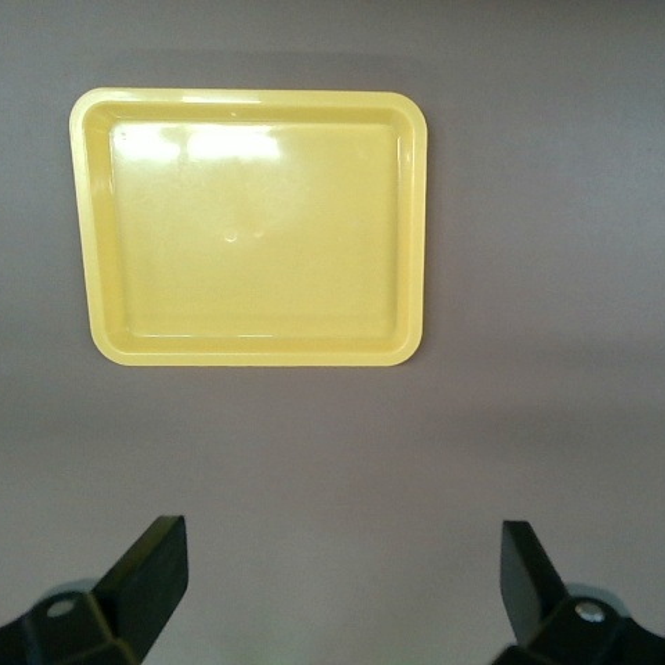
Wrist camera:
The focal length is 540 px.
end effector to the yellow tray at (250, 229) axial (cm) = 40
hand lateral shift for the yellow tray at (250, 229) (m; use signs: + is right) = -0.12
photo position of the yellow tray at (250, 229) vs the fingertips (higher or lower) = higher
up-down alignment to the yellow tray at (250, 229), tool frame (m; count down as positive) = -0.12
